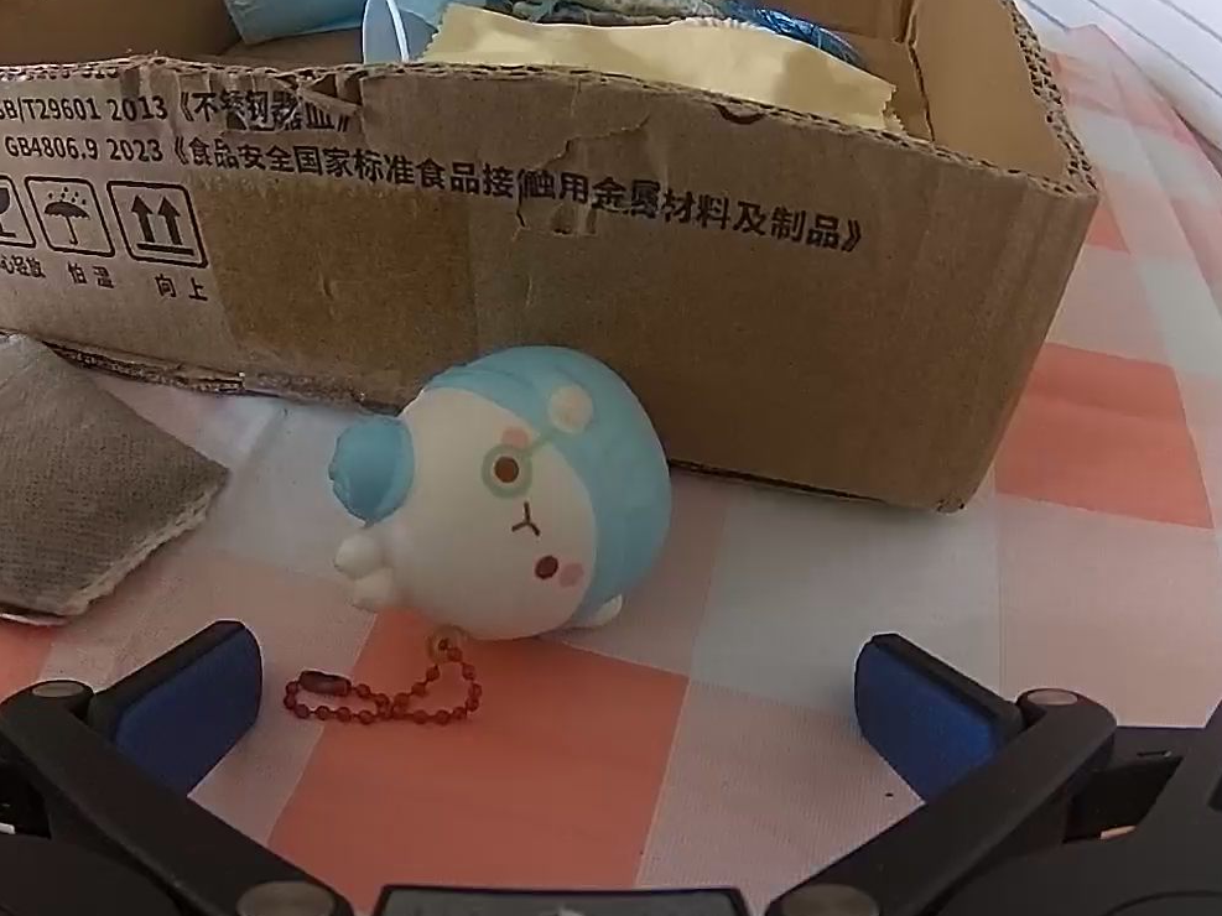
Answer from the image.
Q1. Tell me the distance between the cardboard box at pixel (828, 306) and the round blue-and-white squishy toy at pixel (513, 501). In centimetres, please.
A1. Around 6.0 centimeters.

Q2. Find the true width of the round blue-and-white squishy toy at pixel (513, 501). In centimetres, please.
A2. Around 4.9 centimeters.

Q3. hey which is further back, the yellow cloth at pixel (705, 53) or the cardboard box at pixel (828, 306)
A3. The yellow cloth.

